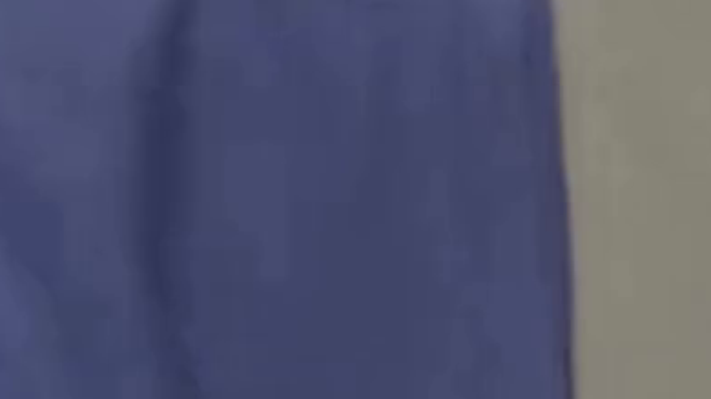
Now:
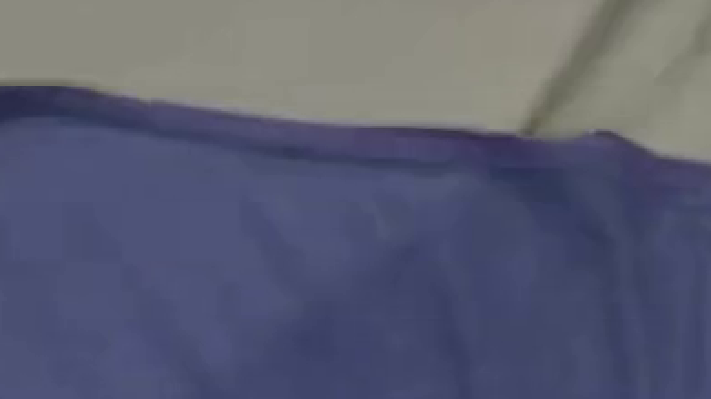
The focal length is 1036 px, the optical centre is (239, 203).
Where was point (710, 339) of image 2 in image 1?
[369, 76]
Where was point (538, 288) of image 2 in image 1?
[129, 8]
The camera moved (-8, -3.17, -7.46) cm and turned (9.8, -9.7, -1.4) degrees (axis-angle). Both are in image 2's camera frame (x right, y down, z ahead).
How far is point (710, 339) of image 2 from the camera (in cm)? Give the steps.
Match in image 1: (369, 76)
Lens distortion: too large to triangulate
Depth ≈ 31.2 cm
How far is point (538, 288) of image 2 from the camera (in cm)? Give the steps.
Match in image 1: (129, 8)
Lens distortion: too large to triangulate
Depth ≈ 32.4 cm
